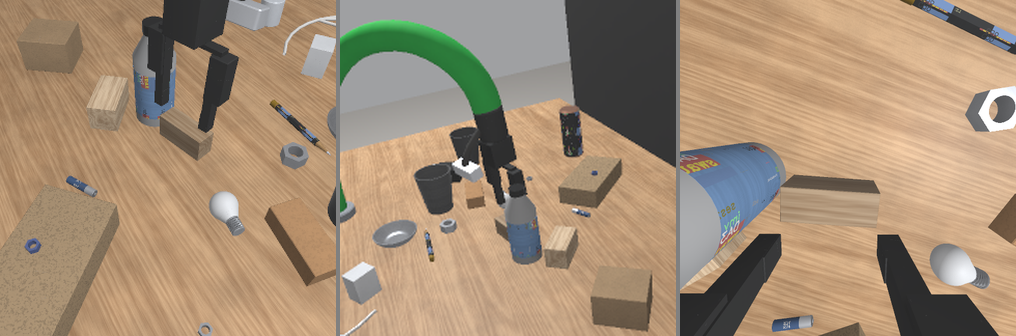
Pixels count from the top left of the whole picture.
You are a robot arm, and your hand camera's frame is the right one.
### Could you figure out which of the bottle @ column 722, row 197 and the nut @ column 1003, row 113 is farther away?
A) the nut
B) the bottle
A) the nut

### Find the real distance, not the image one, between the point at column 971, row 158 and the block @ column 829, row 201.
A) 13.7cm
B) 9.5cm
A) 13.7cm

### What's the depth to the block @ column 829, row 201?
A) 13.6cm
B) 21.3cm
A) 13.6cm

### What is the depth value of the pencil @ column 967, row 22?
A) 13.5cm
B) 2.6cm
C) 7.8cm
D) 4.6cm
A) 13.5cm

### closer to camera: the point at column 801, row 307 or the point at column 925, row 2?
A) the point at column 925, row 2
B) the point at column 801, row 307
A) the point at column 925, row 2

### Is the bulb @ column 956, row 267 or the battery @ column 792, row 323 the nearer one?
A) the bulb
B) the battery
A) the bulb

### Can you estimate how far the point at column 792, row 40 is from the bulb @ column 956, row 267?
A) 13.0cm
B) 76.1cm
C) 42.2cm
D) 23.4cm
D) 23.4cm

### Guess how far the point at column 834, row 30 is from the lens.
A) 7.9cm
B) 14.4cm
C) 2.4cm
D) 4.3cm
B) 14.4cm

